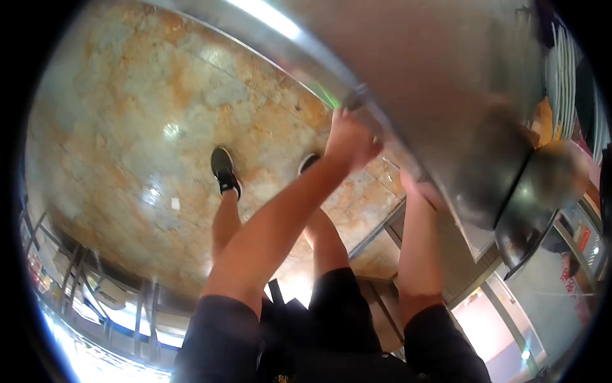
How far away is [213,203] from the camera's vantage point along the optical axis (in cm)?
94.2

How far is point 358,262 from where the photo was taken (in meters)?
1.843

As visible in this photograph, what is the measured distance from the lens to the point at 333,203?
1.200m

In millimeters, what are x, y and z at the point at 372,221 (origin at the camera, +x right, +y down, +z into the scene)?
(415, 206, 1443)

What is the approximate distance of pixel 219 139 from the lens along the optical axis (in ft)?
2.520

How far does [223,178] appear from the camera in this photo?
0.805m

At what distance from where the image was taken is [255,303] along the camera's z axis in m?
0.225

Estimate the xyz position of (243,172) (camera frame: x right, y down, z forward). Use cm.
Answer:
(-35.7, -10.2, 88.7)

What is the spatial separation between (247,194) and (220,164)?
0.696 feet

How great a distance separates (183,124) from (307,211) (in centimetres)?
77.0

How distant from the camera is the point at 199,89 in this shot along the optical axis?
630 millimetres

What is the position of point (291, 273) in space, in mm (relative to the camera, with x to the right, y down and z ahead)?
(-224, 666, 1554)

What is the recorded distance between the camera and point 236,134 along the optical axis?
2.586 feet

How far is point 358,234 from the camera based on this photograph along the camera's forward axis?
4.697 feet
